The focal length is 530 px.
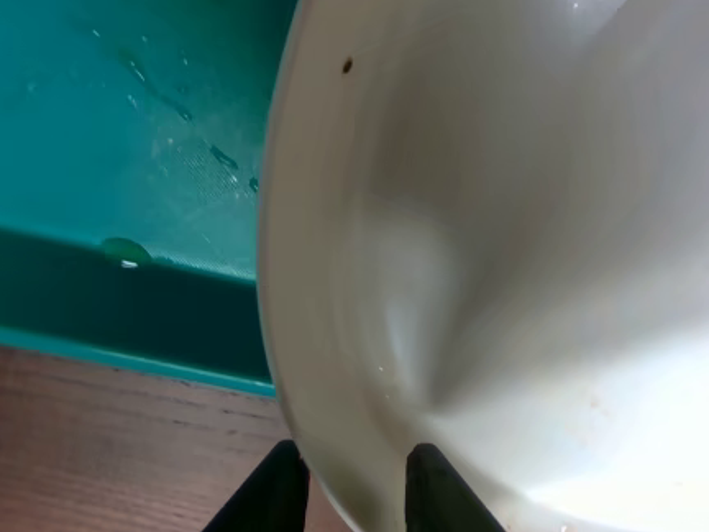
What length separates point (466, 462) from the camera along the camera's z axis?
0.360ft

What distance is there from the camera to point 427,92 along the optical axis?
0.263ft

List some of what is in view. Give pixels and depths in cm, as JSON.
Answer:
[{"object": "tray", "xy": [25, 130], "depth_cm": 9.0}]

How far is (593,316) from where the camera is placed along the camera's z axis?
0.327 ft

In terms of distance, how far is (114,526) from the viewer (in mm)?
165

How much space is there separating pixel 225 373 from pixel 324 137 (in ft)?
0.162

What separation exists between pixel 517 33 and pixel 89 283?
0.086m

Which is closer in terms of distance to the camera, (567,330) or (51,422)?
(567,330)

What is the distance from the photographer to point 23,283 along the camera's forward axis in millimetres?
99

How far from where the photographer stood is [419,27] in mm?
75

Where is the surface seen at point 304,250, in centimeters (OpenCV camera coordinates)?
(-0.8, -0.2, 8.5)

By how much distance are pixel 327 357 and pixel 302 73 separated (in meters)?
0.046

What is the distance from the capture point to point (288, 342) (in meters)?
0.086

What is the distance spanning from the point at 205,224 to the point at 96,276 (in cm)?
2.4

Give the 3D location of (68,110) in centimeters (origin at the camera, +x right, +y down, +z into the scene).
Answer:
(-4.7, -2.5, 8.7)

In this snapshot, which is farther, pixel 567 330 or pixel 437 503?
pixel 567 330

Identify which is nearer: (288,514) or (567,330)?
(288,514)

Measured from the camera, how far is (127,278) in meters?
0.103
